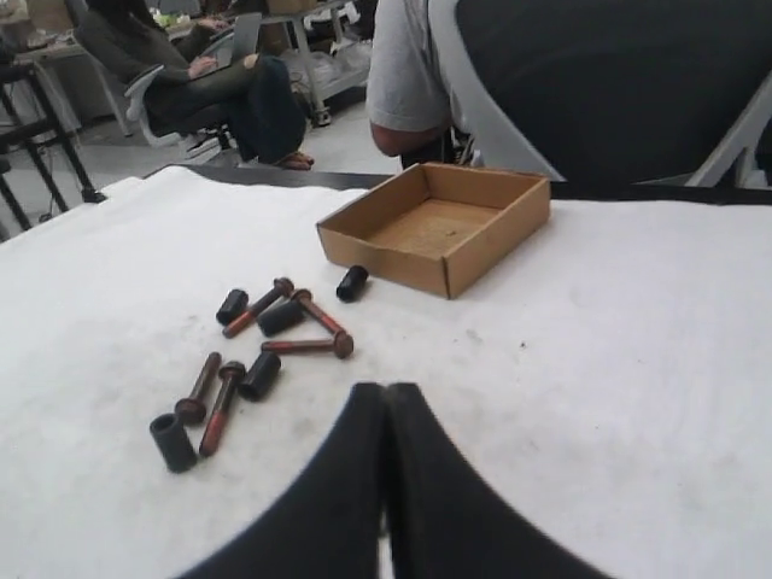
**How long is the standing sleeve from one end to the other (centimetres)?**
About 3.6 centimeters

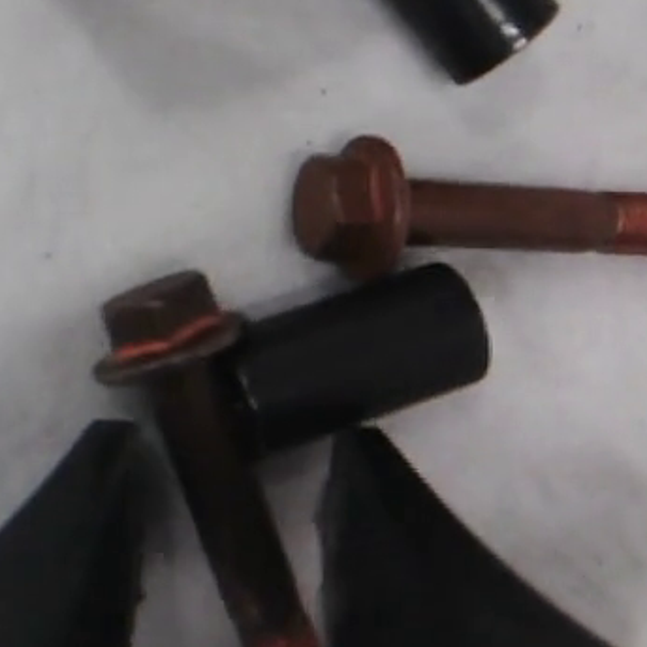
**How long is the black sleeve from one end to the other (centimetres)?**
About 3.5 centimeters

